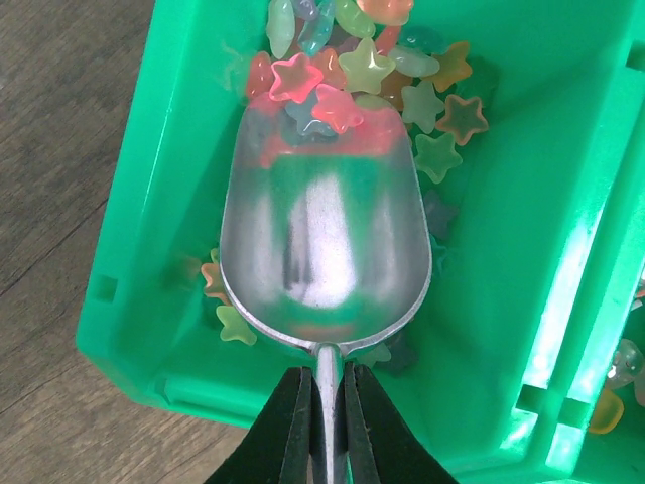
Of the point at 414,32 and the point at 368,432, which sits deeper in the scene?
point at 414,32

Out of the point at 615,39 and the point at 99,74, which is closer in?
point at 615,39

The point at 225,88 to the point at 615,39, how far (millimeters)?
108

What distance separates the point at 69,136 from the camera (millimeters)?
172

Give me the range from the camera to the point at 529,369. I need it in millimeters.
101

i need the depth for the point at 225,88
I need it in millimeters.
127

